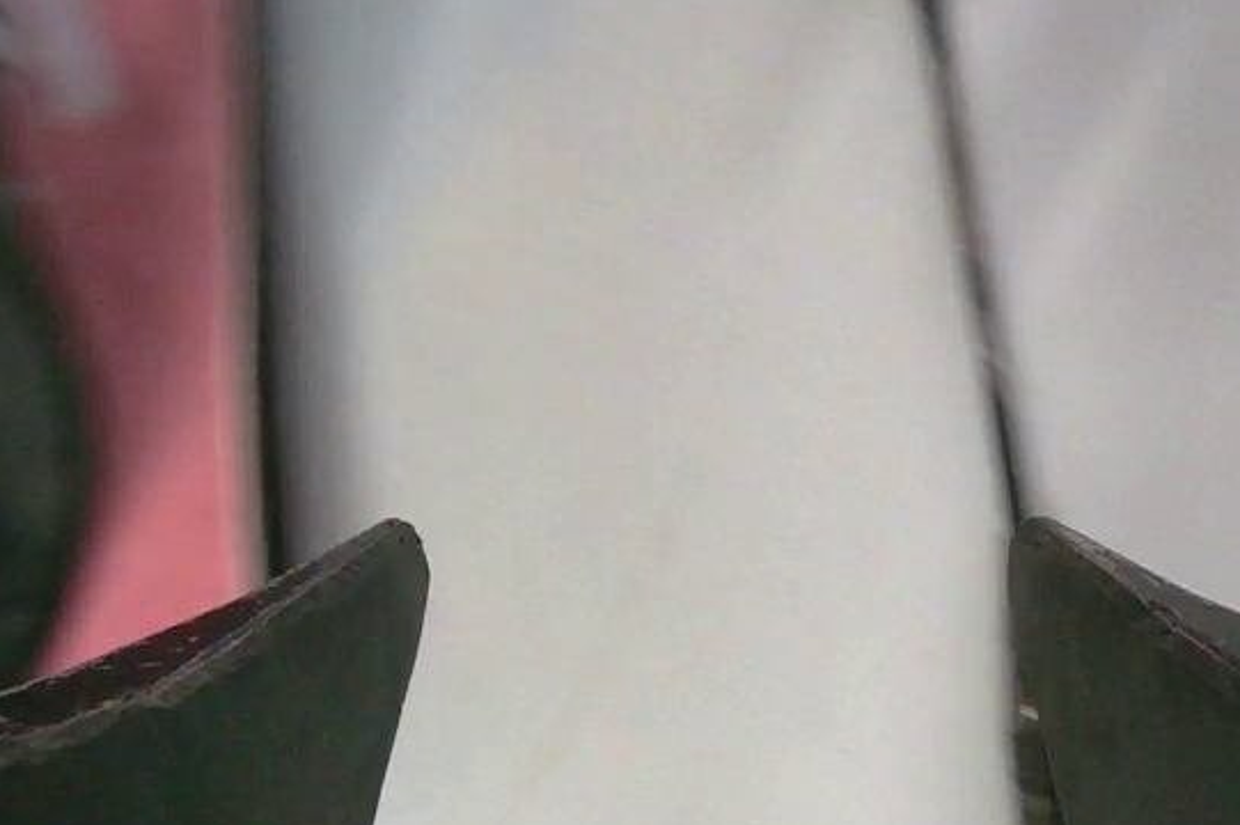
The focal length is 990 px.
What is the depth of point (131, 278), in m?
0.311
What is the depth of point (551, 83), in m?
0.352
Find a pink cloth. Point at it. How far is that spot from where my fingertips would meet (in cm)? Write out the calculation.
Where the fingertips would meet: at (711, 537), depth ≈ 14.9 cm
Pink cloth: at (118, 106), depth ≈ 32.8 cm
Forward = object depth - fingertip depth = 32.8 - 14.9 = 17.9 cm
Right of the fingertips ≈ -20.0 cm
Down from the fingertips ≈ -12.3 cm
Distance = √(forward² + right² + down²) = √(17.9² + (-20.0)² + (-12.3)²) = 29.5 cm
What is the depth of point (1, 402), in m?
0.303
